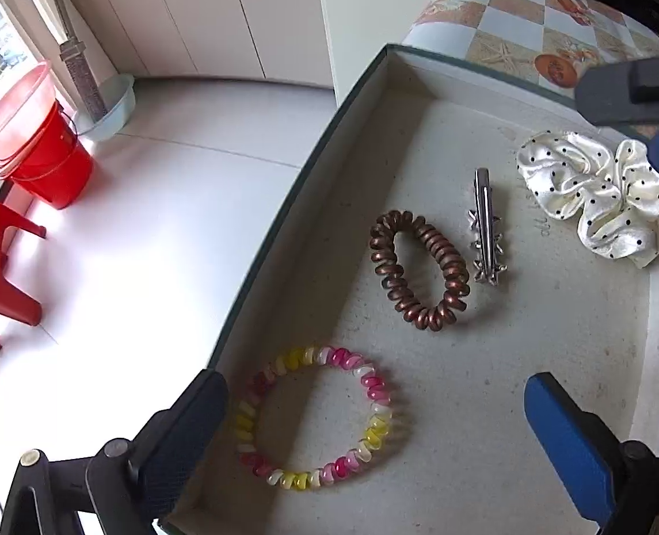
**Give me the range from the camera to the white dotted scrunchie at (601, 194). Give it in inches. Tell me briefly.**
Depth: 5.5 in.

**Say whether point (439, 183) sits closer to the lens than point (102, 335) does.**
Yes

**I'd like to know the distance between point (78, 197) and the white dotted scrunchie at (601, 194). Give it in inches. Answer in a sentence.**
My estimate is 56.8 in.

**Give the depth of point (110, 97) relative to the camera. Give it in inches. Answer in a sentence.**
I'd say 43.9 in.

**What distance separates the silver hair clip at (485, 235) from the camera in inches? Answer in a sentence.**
That's 6.5 in.

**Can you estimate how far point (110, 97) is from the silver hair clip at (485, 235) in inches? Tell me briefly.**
Looks like 59.8 in.

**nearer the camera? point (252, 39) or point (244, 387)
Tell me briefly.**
Point (244, 387), by the look of it.

